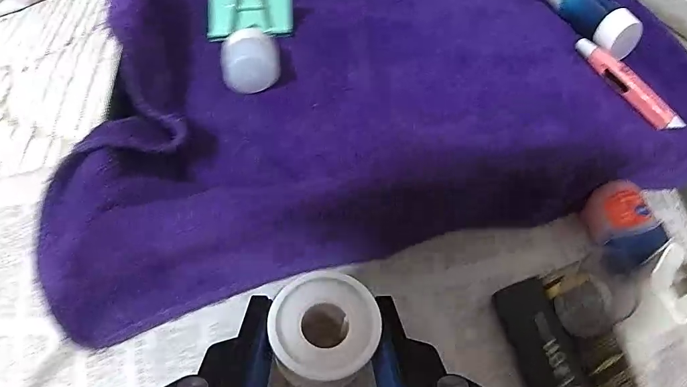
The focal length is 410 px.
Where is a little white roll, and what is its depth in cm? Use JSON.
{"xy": [324, 323], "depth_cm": 10.5}
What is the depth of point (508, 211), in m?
0.141
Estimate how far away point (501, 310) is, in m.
0.126
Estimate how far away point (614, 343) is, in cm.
11.5
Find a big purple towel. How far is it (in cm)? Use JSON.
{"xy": [432, 102], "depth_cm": 17.7}
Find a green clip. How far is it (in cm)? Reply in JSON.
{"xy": [265, 8], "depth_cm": 19.2}
